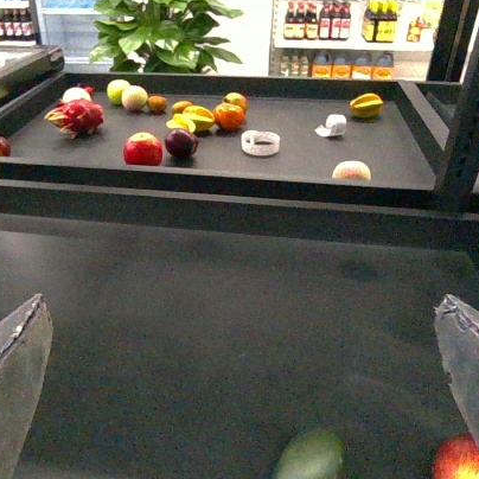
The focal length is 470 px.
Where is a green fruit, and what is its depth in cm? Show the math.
Position in the image: (312, 455)
Edges: (282, 453), (343, 453)
Size in the image = 343 − 282 = 61 px
True size ≈ 6.1 cm
Depth = focal length × true size ÷ size in the image = 470 × 6.1 ÷ 61 = 47.0 cm
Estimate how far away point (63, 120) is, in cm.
126.3
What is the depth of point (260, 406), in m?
0.572
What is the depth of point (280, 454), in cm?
51.6
